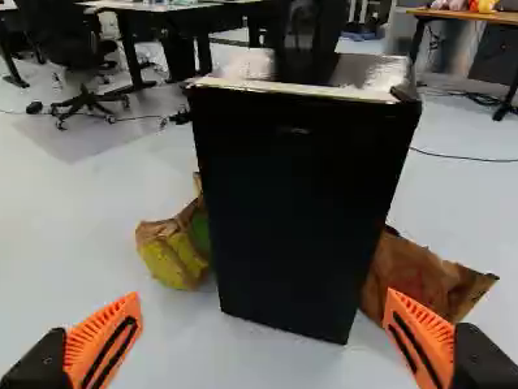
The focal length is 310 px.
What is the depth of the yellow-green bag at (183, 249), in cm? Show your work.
Real span ≈ 29.4 cm
Edge pixels: (167, 218), (200, 282)
Apparent span = √((200 − 167)² + (282 − 218)²) = 72 px
Distance = focal length × real span / apparent span = 310 × 29.4 / 72 = 126.6 cm
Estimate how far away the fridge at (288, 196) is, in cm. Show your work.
Real span ≈ 45.1 cm
Edge pixels: (204, 192), (391, 201)
Apparent span = √((391 − 204)² + (201 − 192)²) = 187 px
Distance = focal length × real span / apparent span = 310 × 45.1 / 187 = 74.8 cm
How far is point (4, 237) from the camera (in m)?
1.494
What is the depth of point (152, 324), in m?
1.119
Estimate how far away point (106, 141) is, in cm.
230.4
